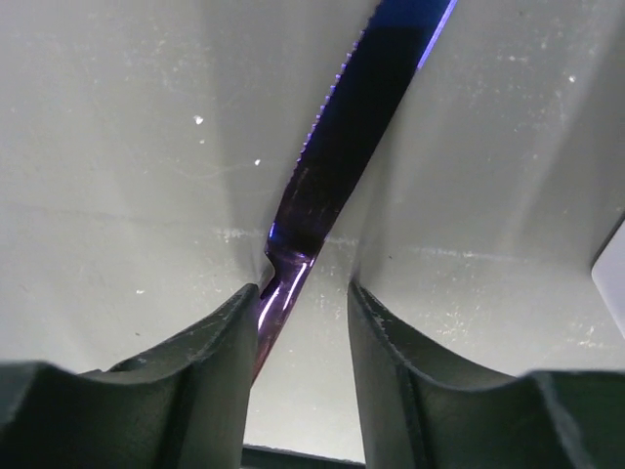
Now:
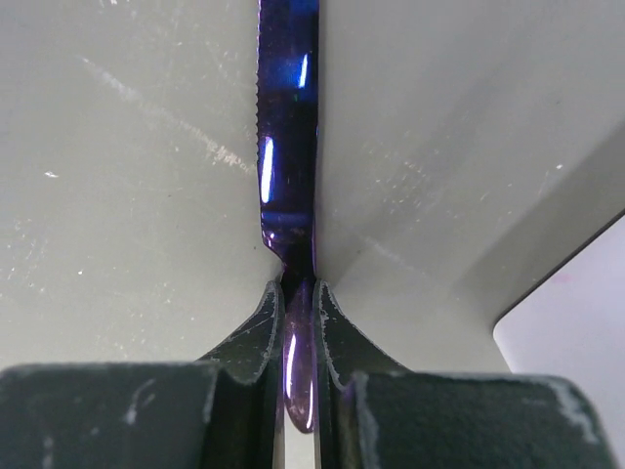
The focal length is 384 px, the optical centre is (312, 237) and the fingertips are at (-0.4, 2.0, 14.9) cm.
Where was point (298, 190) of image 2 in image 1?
[317, 221]
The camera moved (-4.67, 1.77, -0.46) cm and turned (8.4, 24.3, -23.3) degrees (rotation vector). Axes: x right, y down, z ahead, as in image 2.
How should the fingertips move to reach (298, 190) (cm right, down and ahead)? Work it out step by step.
Same point in image 1: (317, 221)
Lens distortion: small
Corrected for the turn = (317, 221) rotated by (-8.4, -24.3, 23.3) degrees = (144, 246)
Parallax in x = 144 - 298 = -154 px
Pixels from centre = 144 - 312 = -168 px
Depth = (focal length × move right - pixels from centre × move ahead) / parallax = (384 × (-4.67) - (-168) × (-0.46)) / (-154) = (-1793.28 - 77.28) / (-154) = -1870.56 / (-154) = 12.1 cm
Right of the camera = (x - centre x) × depth / focal length = (298 - 312) × 12.1 / 384 = -0.4 cm
Down from the camera = (y - centre y) × depth / focal length = (190 - 237) × 12.1 / 384 = -1.5 cm
Offset = (right, down, depth) - fingertips = (-0.4, -1.5, 12.1) - (-0.4, 2.0, 14.9) = (0.0, -3.5, -2.8) cm
If I closed now, would that point be between the fingertips? no
